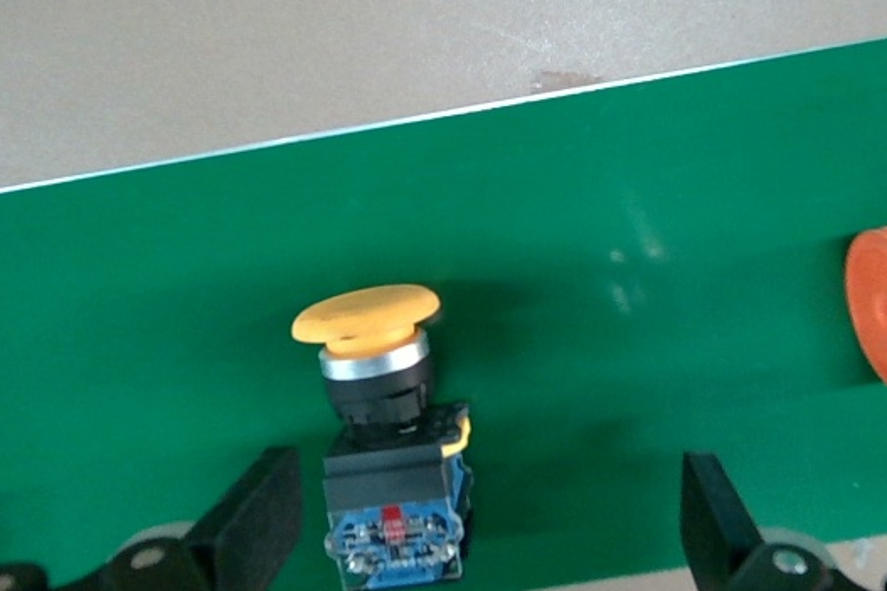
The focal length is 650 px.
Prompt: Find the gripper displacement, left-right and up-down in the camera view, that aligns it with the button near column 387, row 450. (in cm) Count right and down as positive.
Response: -2.7, -0.6

